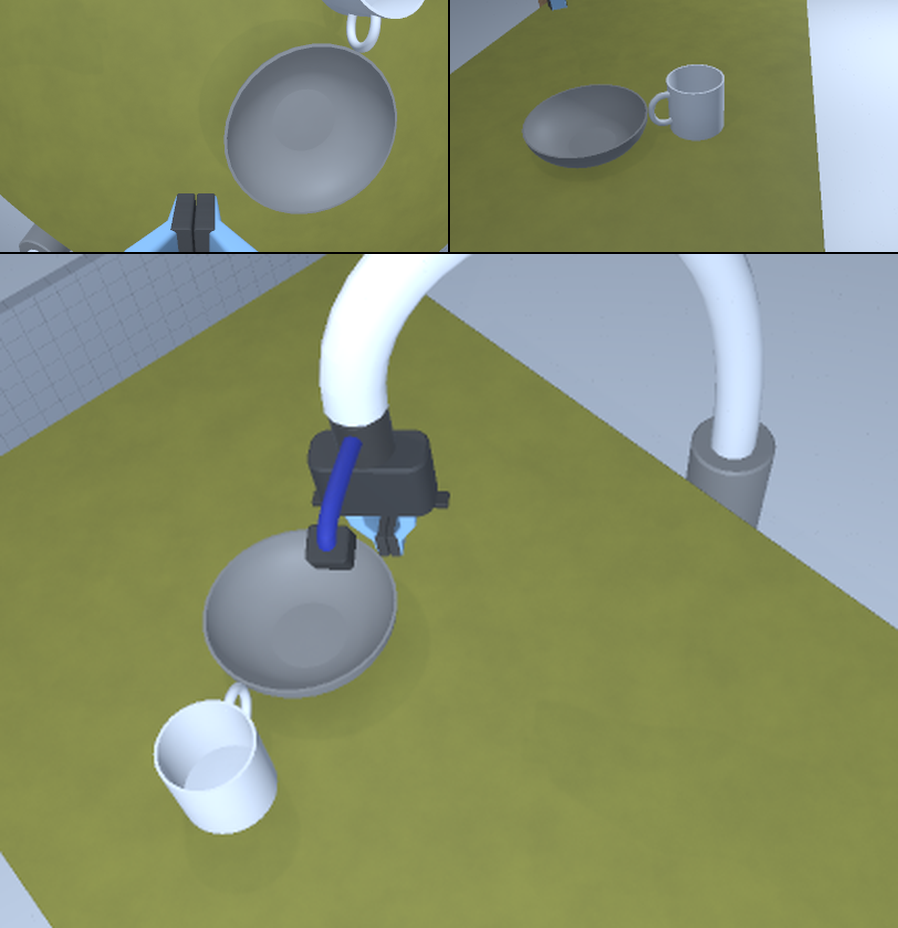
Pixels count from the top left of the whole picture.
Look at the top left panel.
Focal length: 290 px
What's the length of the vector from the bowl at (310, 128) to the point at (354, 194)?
0.095 m
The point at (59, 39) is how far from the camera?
0.292 m
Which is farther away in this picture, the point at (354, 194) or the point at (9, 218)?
The point at (9, 218)
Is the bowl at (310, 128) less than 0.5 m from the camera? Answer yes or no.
Yes
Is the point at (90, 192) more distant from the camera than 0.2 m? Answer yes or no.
Yes
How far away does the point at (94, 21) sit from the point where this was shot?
0.287 m
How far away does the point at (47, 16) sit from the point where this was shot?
0.281 m
